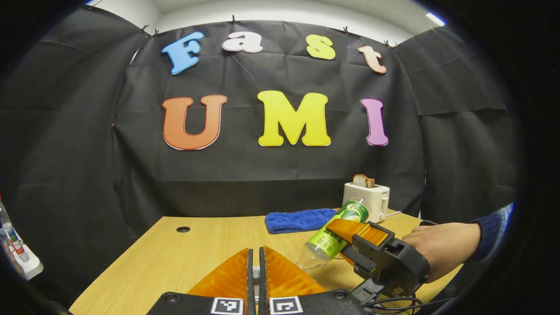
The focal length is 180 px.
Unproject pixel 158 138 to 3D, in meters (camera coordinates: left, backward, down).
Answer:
(0.506, -0.635, -0.108)

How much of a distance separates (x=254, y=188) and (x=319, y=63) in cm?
83.0

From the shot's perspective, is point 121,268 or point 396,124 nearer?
point 121,268

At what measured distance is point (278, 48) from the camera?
2.746ft

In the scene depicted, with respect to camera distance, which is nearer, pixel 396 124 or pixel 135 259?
pixel 135 259

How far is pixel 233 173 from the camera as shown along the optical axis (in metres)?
0.676

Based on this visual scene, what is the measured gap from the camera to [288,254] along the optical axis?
0.406 meters

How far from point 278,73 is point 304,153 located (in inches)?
18.21

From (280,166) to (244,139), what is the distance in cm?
19.3

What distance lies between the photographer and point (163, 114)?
663 millimetres

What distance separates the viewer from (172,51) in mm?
714

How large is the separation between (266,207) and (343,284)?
1.584 ft

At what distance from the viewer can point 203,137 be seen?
2.237 feet

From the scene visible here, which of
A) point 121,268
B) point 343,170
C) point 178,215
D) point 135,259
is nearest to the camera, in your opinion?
point 121,268

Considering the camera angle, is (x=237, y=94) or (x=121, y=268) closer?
(x=121, y=268)

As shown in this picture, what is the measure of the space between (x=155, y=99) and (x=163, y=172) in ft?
1.330

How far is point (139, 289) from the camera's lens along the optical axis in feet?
0.540

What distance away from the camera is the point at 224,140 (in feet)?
2.294

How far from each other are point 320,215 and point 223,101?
674 millimetres

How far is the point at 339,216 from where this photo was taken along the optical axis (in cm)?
27.1

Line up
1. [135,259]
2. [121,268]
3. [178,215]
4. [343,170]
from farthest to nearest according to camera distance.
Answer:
[343,170] → [178,215] → [135,259] → [121,268]

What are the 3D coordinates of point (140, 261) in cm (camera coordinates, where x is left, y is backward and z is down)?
(32.6, -26.1, 28.0)

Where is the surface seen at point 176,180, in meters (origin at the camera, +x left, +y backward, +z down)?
(0.410, -0.622, 0.097)
